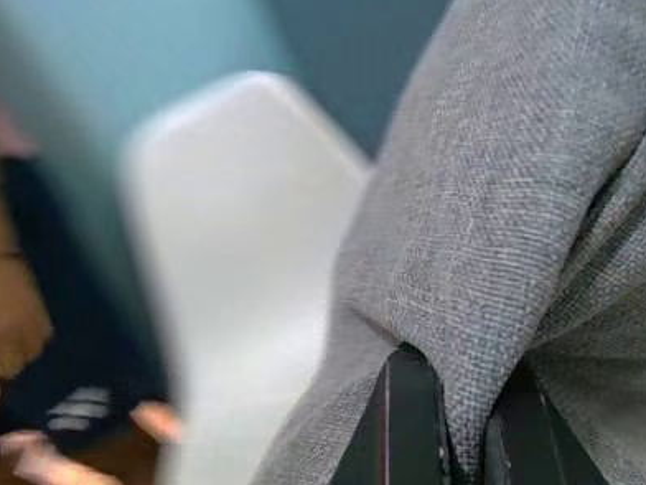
How far back from the lens is the spot at (505, 442)?

73 mm

What's the depth to the spot at (577, 353)?

101 mm

At what distance from the camera does the spot at (485, 253) appear?

86 mm

What's the depth to the spot at (467, 319)?

84 mm

Camera distance of the spot at (313, 65)?

897 mm

Quick sanity check: the spot at (271, 12) more than 400 mm out from the camera? Answer yes or no.

yes

